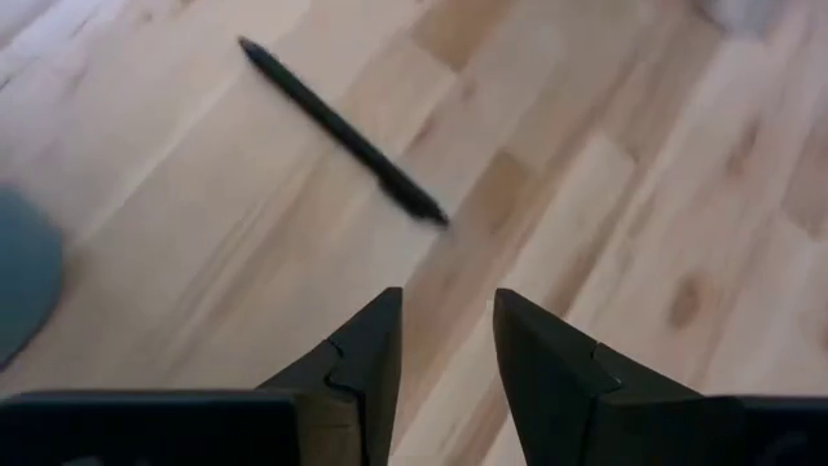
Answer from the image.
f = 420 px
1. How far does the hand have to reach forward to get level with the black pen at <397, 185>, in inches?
Estimated 4.9 in.
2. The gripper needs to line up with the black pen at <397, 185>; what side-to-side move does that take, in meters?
Looks like 0.021 m to the left.
